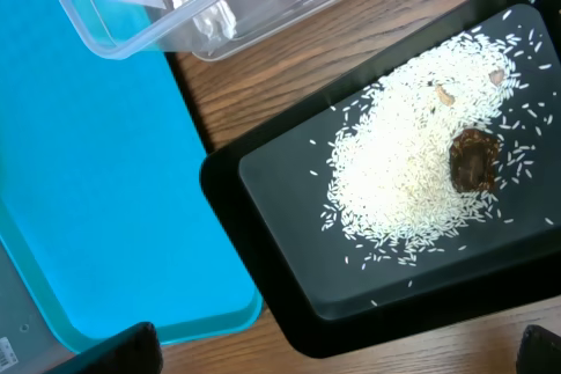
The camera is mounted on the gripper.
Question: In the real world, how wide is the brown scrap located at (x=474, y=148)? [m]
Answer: About 0.029 m.

